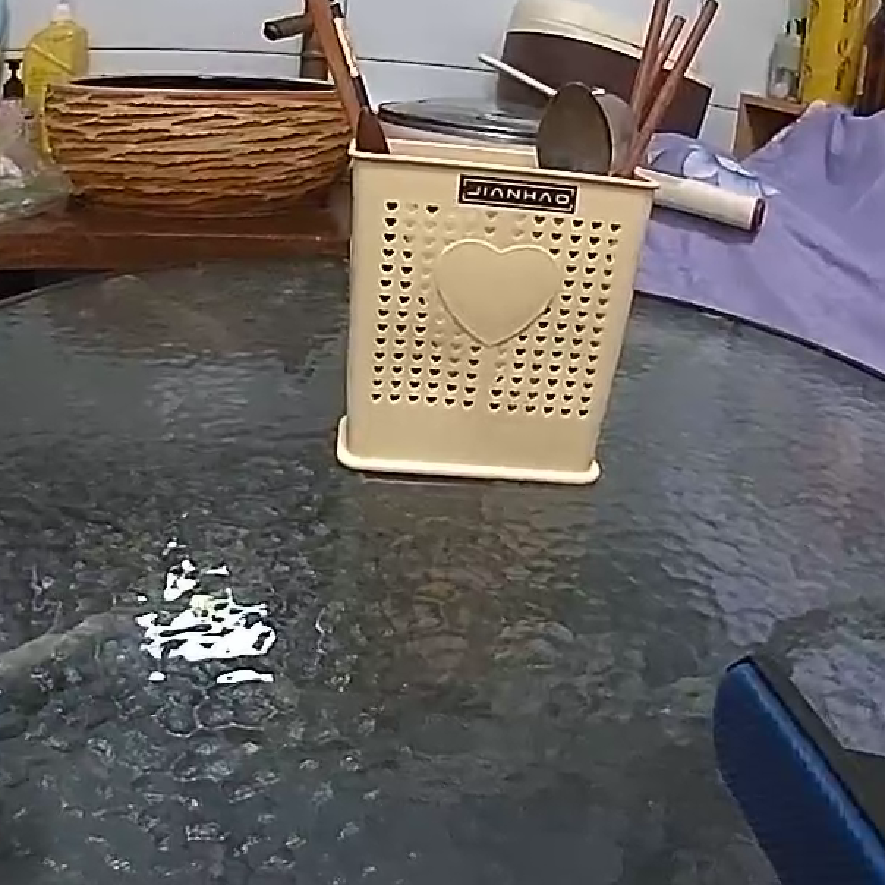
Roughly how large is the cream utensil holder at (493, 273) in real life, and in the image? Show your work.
True span ≈ 13.1 cm
Edge pixels: (351, 305), (626, 319)
Span in the image = √((626 − 351)² + (319 − 305)²) = 275 px
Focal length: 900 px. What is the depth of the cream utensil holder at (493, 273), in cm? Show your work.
Depth = focal length × true span ÷ span in the image = 900 × 13.1 ÷ 275 = 42.9 cm
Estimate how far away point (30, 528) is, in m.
0.375
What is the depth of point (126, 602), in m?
0.333
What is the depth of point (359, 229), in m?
0.399
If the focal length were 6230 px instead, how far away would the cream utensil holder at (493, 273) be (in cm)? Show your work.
Depth = focal length × true span ÷ span in the image = 6230 × 13.1 ÷ 275 = 296.8 cm
